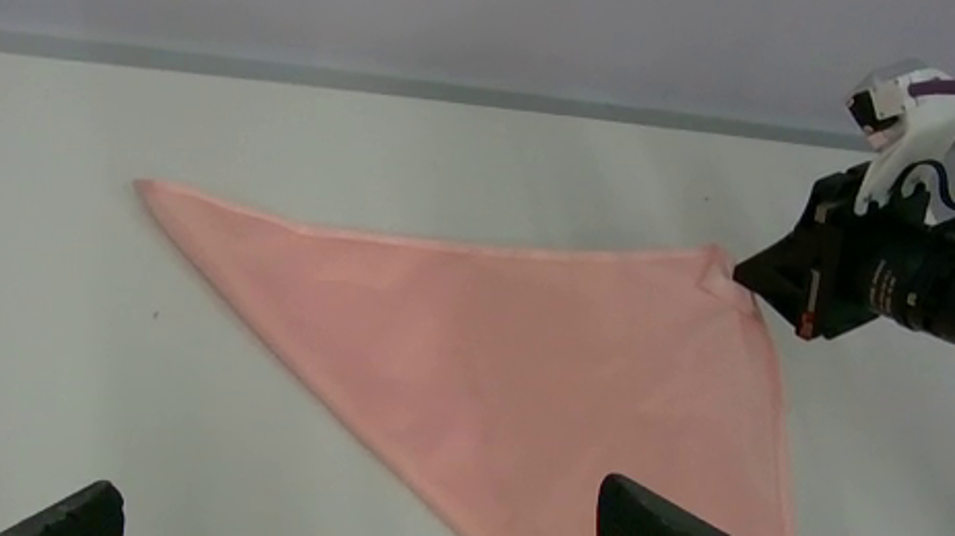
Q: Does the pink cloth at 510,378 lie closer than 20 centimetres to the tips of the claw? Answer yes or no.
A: No.
